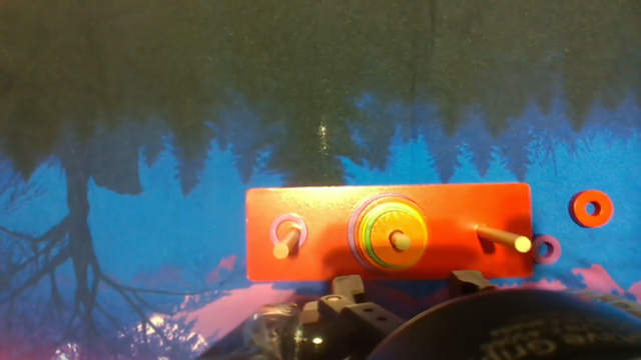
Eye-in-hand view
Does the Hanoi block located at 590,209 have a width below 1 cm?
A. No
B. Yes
A
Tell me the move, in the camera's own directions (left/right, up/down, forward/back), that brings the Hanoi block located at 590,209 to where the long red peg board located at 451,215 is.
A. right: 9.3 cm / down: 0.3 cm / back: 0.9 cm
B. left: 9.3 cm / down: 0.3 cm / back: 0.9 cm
B
